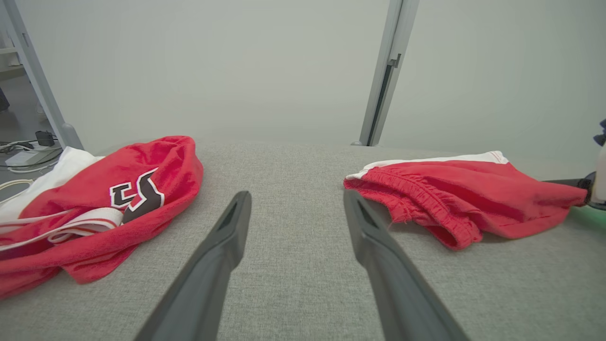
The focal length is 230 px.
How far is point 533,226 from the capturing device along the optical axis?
0.24 metres

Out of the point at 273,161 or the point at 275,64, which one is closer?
the point at 273,161

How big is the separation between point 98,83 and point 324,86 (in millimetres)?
658

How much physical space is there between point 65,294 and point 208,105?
62.0 centimetres

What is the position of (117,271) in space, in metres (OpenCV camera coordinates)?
(-0.152, 0.075, 0.186)

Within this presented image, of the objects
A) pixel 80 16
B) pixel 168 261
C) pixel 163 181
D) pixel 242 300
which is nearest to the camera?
pixel 242 300

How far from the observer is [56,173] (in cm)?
23.4

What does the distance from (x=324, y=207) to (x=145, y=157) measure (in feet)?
0.65

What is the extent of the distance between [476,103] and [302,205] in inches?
27.41

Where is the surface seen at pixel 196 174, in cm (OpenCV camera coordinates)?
(-11.0, -0.6, 24.2)

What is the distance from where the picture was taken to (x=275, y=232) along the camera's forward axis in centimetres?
22.7

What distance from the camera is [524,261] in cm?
21.3

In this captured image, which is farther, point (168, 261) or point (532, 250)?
point (532, 250)

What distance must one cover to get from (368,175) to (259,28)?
530 mm

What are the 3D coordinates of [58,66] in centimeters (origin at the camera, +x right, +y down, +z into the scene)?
(-69.5, -32.6, 62.5)

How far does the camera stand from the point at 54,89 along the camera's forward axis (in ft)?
2.17

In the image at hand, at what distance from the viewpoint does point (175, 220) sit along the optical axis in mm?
234

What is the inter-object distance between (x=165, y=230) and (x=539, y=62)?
3.065 ft

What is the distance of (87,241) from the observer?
17.3 cm

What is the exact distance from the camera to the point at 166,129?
73.7 centimetres

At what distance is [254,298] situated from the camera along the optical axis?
174mm

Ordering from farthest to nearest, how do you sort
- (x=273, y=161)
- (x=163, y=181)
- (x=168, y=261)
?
(x=273, y=161) > (x=163, y=181) > (x=168, y=261)

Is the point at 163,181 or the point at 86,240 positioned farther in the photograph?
the point at 163,181
